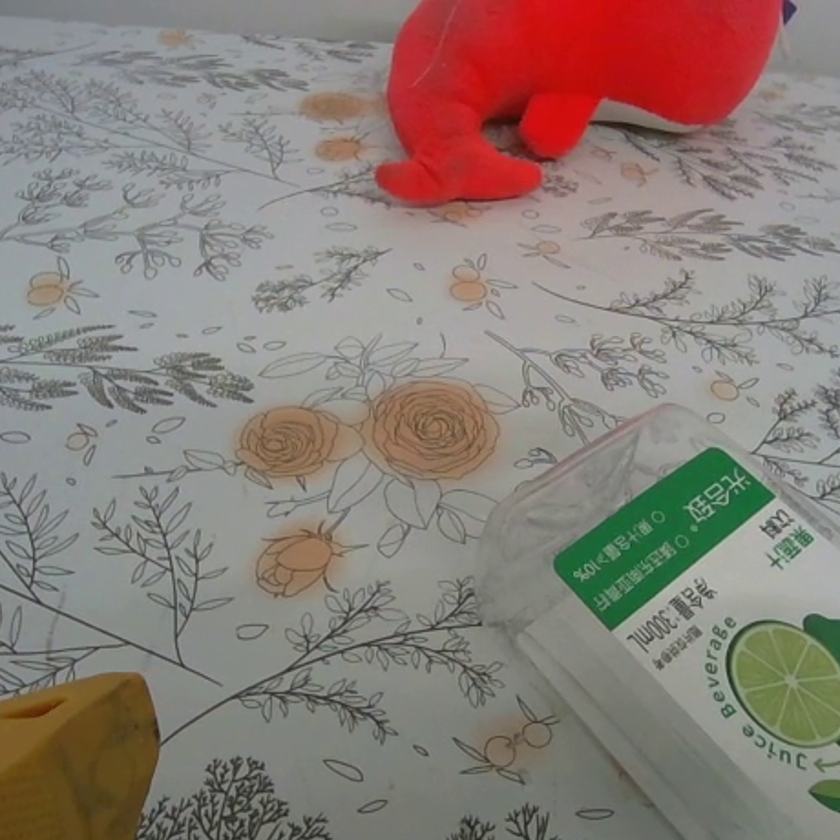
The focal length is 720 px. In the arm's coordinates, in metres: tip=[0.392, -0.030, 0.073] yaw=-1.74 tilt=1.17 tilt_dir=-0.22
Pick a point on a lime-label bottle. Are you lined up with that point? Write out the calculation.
Lime-label bottle: at (714, 605)
Going straight down, the gripper lands at: (466, 833)
Error right in the image ≈ 0.043 m
Error up in the image ≈ 0.031 m
Image right, in the arm's axes = (cos(yaw), sin(yaw)) = (cos(-1.74), sin(-1.74)) = (-0.168, -0.986)
Image up, in the arm's axes = (-sin(yaw), cos(yaw)) = (0.986, -0.168)
Move = error right × image right + error up × image up = 0.043 × (-0.168, -0.986) + 0.031 × (0.986, -0.168) = (0.023, -0.048) m
Target = tip + move = (0.392, -0.030) + (0.023, -0.048) = (0.415, -0.078) m
Distance to move = √(0.023² + (-0.048)²) = 0.053 m
Lined up (within 0.02 m)? 0.053 ≥ 0.02, so no
